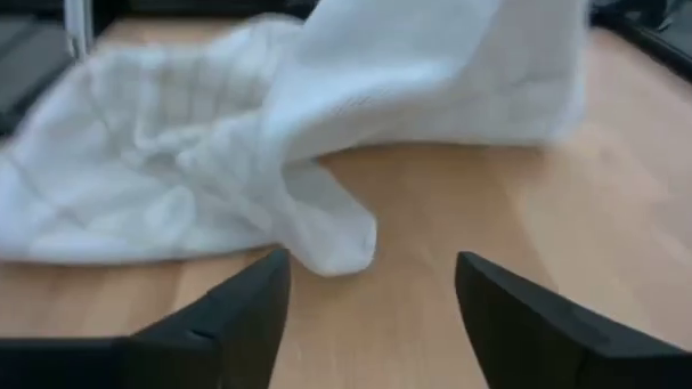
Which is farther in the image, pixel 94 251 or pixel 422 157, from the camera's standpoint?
pixel 422 157

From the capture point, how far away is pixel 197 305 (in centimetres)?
6.8

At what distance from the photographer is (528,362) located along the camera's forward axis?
0.235 feet

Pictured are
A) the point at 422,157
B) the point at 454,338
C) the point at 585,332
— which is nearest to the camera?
the point at 585,332

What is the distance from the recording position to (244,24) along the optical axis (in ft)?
1.723

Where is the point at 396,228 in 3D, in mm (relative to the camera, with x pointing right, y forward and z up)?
(35, 262, -24)

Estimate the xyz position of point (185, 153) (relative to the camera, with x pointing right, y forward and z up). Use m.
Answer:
(-0.114, 0.261, 0.029)

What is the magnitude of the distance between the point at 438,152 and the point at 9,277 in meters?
0.320

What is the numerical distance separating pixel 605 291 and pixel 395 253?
0.134m

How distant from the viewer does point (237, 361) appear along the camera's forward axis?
0.064m

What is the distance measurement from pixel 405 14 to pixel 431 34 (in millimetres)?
20

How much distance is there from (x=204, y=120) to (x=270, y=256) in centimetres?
22.6

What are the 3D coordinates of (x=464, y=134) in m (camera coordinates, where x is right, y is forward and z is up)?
(0.103, 0.322, 0.052)

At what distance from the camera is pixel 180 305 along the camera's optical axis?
0.214m

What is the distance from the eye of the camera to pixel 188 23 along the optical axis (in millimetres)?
520

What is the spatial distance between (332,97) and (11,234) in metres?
0.210

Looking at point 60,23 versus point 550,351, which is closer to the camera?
point 550,351

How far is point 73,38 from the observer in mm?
413

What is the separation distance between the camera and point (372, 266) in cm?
23.8

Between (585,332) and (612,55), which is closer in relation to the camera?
(585,332)

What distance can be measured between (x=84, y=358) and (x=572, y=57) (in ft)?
1.076

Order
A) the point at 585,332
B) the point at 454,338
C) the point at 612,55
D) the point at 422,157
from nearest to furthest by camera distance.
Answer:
the point at 585,332 → the point at 454,338 → the point at 422,157 → the point at 612,55

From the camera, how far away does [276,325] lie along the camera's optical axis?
0.087 metres
